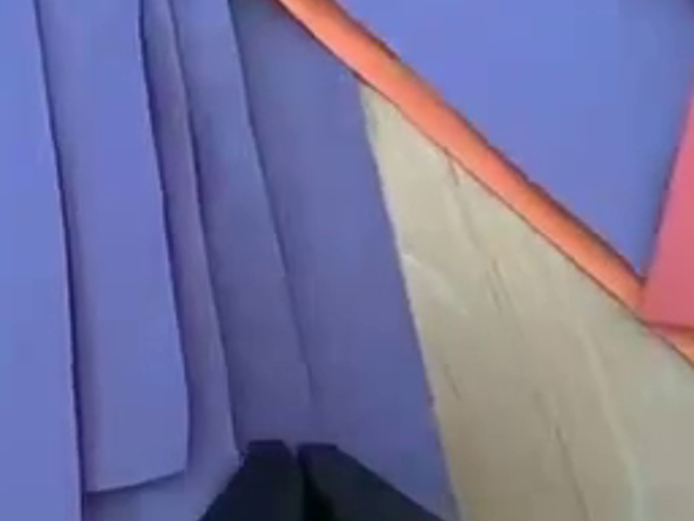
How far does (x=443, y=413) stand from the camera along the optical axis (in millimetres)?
113

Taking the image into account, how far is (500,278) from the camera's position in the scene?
4.52 inches

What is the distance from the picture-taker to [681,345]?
11.0cm

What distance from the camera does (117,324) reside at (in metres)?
0.115

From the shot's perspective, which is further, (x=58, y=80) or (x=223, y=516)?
(x=58, y=80)

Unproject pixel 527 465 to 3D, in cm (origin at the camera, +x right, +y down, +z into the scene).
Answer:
(2.2, 2.5, 11.0)

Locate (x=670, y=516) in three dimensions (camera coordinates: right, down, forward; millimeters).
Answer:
(38, 30, 107)

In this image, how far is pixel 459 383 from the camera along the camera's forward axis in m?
0.113

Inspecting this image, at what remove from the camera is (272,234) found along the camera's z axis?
11.9 centimetres

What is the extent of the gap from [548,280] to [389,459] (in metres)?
0.030

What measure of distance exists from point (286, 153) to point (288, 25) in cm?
1.8

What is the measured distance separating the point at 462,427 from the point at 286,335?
25 millimetres

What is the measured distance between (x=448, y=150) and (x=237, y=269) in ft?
0.104

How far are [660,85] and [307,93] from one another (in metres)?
0.044

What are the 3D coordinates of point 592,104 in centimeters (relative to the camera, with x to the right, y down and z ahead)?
(3.0, -1.9, 11.6)

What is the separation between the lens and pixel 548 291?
0.373ft

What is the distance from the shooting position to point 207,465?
113mm

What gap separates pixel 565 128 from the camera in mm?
116

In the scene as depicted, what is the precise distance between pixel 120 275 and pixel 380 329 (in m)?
0.035

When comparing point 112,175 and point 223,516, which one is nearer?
point 223,516
